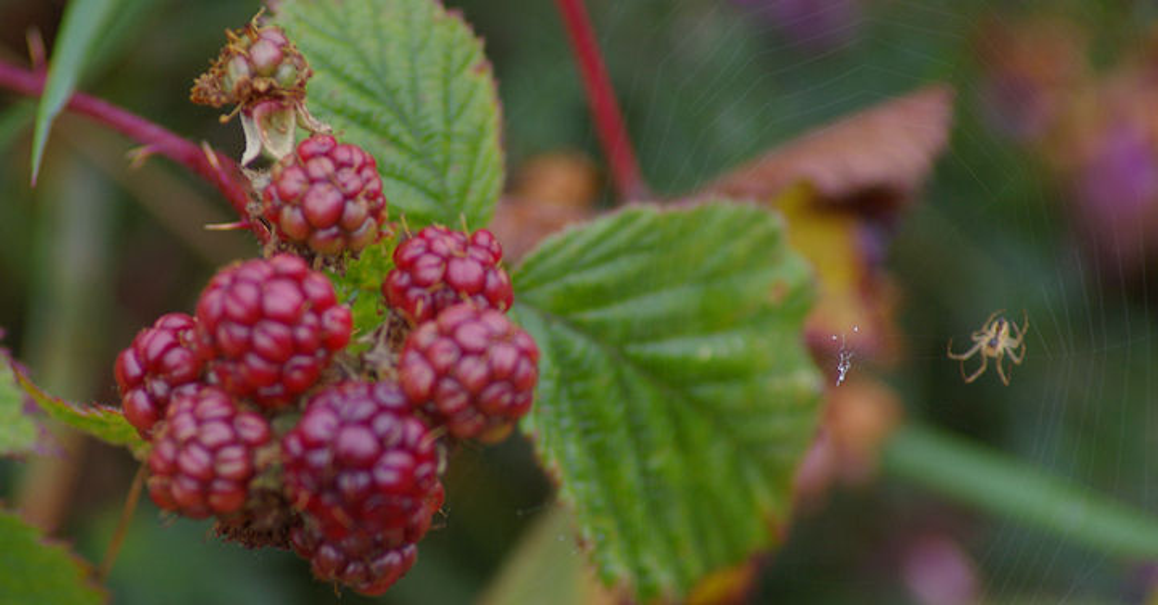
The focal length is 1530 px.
Q: The blackberry cluster seen at (298, 369) less wide than 2 in? Yes or no?
A: yes
Q: Is the green leaf seen at (86, 417) or the red unripe blackberry seen at (359, 460) the nearer one?
A: the red unripe blackberry
Q: Find the distance between the blackberry cluster seen at (298, 369) and the camera. Roughly is fine.
A: around 5 in
